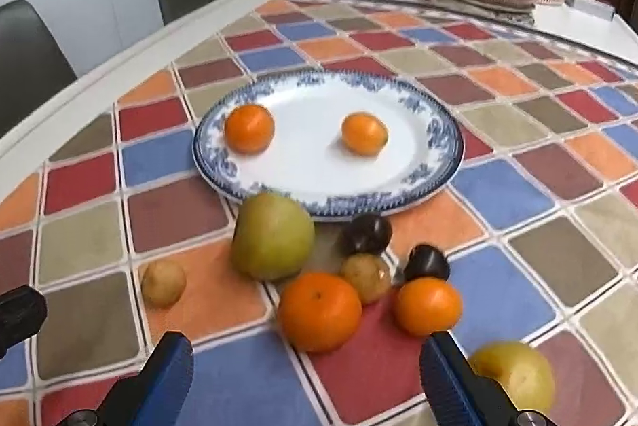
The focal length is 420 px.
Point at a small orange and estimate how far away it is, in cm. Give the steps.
Pixel: (320, 307)
Opposite edges: (277, 309), (361, 315)
Size in pixels = sqrt((361 - 277)**2 + (315 - 309)**2) = 84 px
Real size ~ 4.0 cm
Depth = focal length * real size / size in pixels = 420 * 4.0 / 84 = 20.0 cm
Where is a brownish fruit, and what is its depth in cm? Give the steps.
Pixel: (369, 276)
Opposite edges: (352, 255), (383, 295)
Size in pixels = sqrt((383 - 352)**2 + (295 - 255)**2) = 51 px
Real size ~ 2.7 cm
Depth = focal length * real size / size in pixels = 420 * 2.7 / 51 = 22.2 cm
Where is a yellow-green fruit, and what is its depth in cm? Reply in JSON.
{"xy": [520, 368], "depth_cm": 14.9}
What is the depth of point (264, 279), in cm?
23.2
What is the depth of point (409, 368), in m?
0.201
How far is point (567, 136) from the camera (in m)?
0.349
